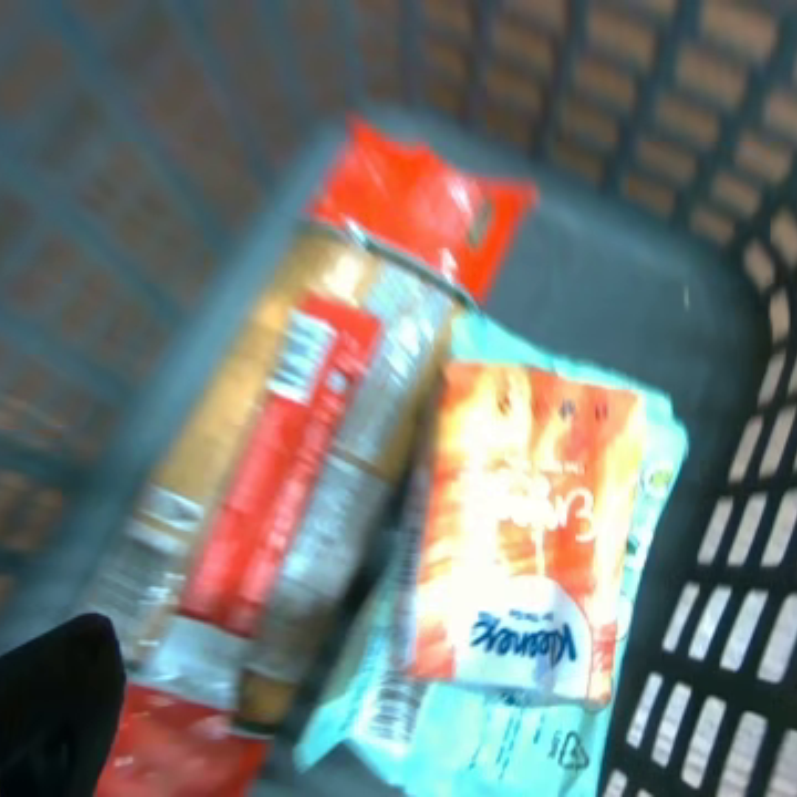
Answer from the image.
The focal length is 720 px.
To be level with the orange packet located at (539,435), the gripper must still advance 83 mm.
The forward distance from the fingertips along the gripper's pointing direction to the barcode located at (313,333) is 185 mm.
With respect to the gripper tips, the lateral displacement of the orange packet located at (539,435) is 13 mm right.
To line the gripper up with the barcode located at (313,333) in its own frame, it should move 66 mm left and 25 mm down.
